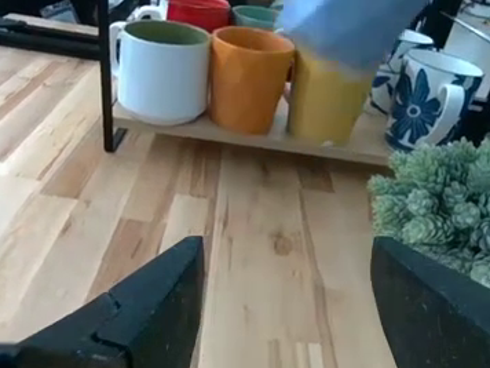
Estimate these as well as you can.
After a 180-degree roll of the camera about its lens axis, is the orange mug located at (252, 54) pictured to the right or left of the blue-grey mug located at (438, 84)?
Right.
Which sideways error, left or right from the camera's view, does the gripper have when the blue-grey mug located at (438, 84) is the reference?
Left.
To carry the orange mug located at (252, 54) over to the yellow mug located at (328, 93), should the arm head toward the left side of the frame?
No.
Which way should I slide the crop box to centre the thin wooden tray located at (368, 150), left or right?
Right.
